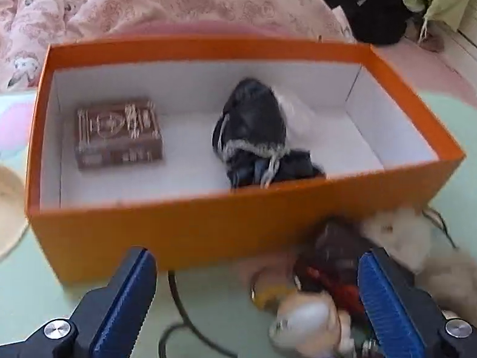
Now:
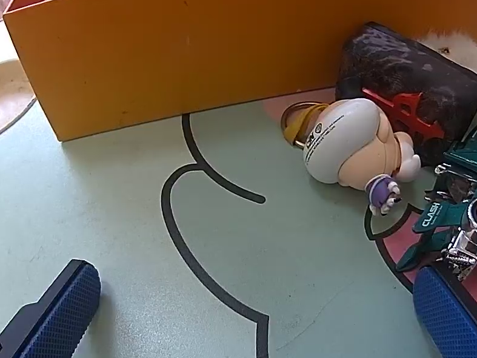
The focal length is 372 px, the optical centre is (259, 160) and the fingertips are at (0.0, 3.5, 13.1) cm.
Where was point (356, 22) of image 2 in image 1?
[320, 215]
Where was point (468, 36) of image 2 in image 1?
[411, 207]
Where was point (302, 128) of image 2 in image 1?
[269, 303]
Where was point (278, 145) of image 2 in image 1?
[248, 310]
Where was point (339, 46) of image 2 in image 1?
[303, 231]
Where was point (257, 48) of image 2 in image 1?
[240, 238]
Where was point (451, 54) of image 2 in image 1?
[392, 234]
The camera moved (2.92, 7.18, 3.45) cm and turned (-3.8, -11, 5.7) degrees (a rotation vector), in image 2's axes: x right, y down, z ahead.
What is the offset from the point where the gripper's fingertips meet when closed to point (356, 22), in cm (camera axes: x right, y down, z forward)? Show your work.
Match in image 1: (320, 215)
Lens distortion: noticeable, but triangulation still works here
Corrected for the turn = (320, 215) rotated by (3.8, 11, -5.7) degrees = (400, 182)
Disparity in y = 182 - 22 = 160 px
Pixels from centre = 182 - 160 = 22 px
Depth = (focal length × move down - pixels from centre × move ahead) / disparity = (372 × 7.18 - 22 × 3.45) / 160 = (2670.96 - 75.9) / 160 = 2595.06 / 160 = 16.2 cm
Right of the camera ≈ 4.6 cm
Down from the camera ≈ -6.5 cm
Offset = (right, down, depth) - fingertips = (4.6, -6.5, 16.2) - (0.0, 3.5, 13.1) = (4.6, -10.0, 3.1) cm
Would the fingertips close on that exact spot? no
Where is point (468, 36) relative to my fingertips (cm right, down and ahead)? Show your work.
Match in image 1: (411, 207)
Lens distortion: too large to triangulate
Estimated depth ≈ 17.4 cm
Right of the camera ≈ 11.6 cm
Down from the camera ≈ -6.9 cm
Offset = (right, down, depth) - fingertips = (11.6, -6.9, 17.4) - (0.0, 3.5, 13.1) = (11.6, -10.4, 4.3) cm
Would the fingertips close on that exact spot? no
